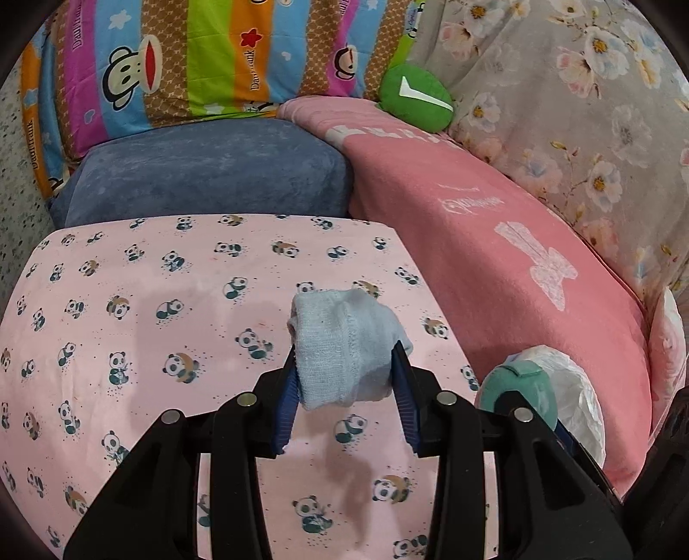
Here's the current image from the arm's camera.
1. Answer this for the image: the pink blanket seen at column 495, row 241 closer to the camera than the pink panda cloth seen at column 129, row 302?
no
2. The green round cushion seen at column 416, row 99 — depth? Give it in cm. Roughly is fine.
91 centimeters
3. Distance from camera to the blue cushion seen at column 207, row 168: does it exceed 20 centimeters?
yes
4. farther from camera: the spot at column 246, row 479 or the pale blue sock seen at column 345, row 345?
the pale blue sock seen at column 345, row 345
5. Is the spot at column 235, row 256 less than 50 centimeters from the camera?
yes
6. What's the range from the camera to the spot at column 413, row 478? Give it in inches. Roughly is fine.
7 inches
